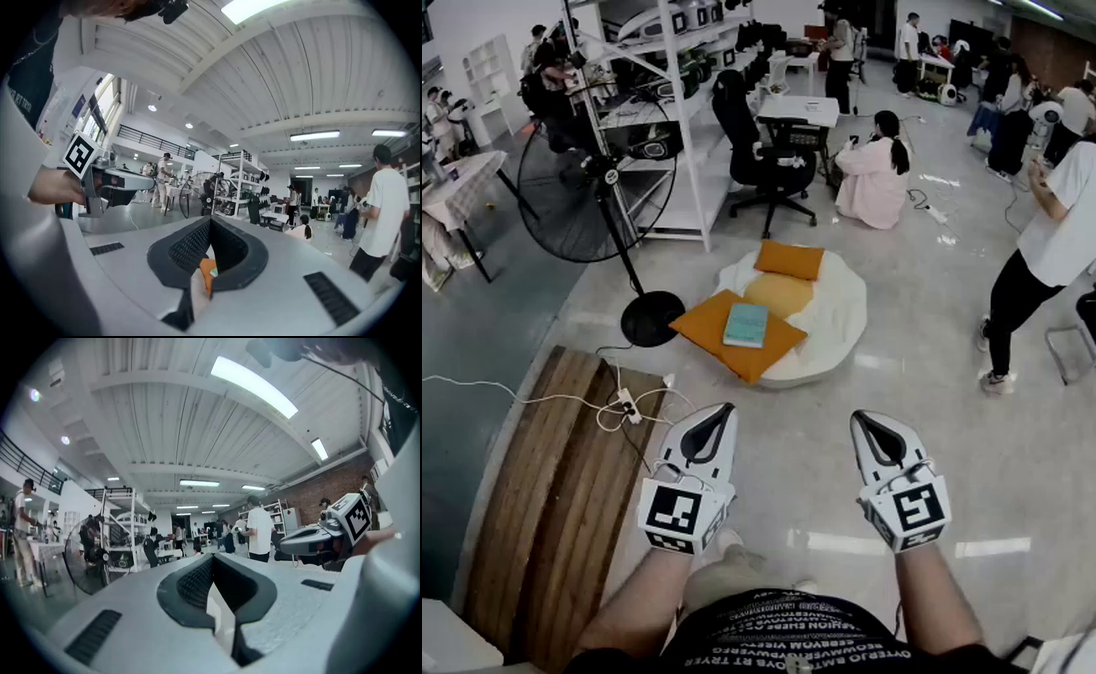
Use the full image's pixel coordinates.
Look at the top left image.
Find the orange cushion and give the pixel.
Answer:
[207, 269]

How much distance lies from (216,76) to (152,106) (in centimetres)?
611.7

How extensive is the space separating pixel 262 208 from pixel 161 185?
317.9 cm

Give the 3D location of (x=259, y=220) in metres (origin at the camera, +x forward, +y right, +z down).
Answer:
(2.005, 1.125, 1.264)

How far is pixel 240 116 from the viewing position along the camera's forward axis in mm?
2308

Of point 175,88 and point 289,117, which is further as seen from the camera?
point 289,117

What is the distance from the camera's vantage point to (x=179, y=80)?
4.712 feet

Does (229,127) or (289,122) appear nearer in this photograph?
(289,122)

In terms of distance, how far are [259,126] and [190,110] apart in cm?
181.7

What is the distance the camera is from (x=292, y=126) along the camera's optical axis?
1.812 metres

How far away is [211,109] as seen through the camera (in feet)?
6.906

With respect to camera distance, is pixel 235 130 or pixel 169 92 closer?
pixel 169 92

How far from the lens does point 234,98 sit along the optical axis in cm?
175.5

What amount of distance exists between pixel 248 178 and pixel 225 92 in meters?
2.040

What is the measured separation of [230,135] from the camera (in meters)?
2.760

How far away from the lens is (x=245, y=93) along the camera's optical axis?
5.191ft

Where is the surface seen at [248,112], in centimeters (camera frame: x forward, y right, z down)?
(207.8, 89.0, -127.3)

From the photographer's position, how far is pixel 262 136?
2.989 metres
